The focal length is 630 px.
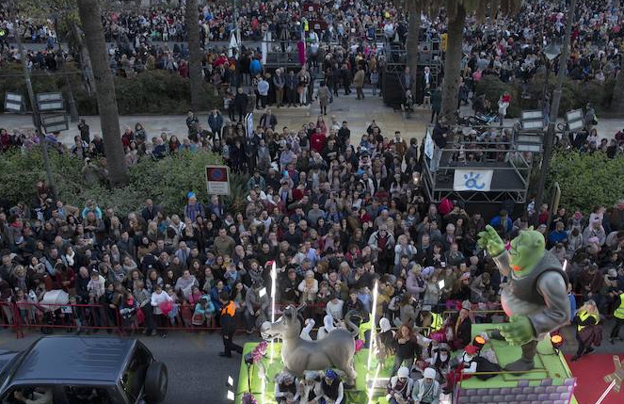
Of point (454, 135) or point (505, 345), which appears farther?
point (454, 135)

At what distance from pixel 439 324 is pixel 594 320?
317 cm

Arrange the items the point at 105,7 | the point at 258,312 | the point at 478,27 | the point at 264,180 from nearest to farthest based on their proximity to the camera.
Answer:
the point at 258,312 → the point at 264,180 → the point at 105,7 → the point at 478,27

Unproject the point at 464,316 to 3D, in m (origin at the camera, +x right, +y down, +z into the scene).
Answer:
(2.84, 2.14, 11.51)

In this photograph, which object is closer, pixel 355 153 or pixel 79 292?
pixel 79 292

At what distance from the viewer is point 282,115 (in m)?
28.0

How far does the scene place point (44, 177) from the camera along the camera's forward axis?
1903 cm

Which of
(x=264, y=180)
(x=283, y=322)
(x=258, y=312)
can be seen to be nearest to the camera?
(x=283, y=322)

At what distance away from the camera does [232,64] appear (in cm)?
2945

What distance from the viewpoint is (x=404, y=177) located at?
19.3m

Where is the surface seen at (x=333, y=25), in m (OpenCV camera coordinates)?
(1.42, -11.37, 40.91)

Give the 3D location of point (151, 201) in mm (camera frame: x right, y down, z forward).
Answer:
(-4374, -19, 17247)

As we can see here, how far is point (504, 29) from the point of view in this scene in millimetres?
39489

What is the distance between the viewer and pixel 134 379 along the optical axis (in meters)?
10.8

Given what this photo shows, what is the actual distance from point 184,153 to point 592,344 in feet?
41.7

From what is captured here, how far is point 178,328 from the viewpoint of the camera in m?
14.4

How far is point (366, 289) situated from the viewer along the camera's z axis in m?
13.4

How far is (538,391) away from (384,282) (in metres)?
4.25

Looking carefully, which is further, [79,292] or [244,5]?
[244,5]

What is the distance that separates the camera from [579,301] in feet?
45.9

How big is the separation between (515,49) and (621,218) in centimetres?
2032

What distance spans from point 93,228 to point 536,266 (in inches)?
448

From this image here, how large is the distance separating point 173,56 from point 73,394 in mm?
26583
